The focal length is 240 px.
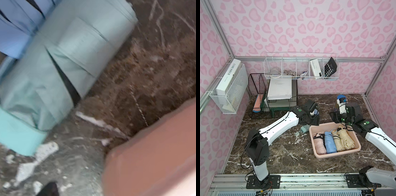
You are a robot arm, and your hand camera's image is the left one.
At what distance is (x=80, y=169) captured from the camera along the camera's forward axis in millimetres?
266

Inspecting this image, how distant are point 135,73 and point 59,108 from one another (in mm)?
87

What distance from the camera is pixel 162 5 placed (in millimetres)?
248

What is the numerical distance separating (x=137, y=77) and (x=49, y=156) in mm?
115

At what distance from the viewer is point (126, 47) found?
9.93 inches

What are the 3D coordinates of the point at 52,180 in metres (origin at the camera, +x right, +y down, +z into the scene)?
(-0.041, 0.074, 0.265)

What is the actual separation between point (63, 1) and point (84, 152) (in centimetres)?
14.3

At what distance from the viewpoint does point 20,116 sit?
221mm

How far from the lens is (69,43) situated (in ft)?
0.673

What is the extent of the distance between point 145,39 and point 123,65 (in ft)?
0.121

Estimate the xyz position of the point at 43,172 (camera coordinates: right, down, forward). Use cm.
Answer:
(-5.0, 6.6, 26.3)

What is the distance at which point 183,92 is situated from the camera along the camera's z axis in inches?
10.45

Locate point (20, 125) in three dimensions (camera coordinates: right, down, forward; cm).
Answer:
(-6.2, 1.9, 22.2)

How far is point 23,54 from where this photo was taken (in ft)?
0.726

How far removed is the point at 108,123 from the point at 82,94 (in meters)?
0.053

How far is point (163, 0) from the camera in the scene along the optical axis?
0.248m

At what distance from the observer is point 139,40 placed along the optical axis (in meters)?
0.252
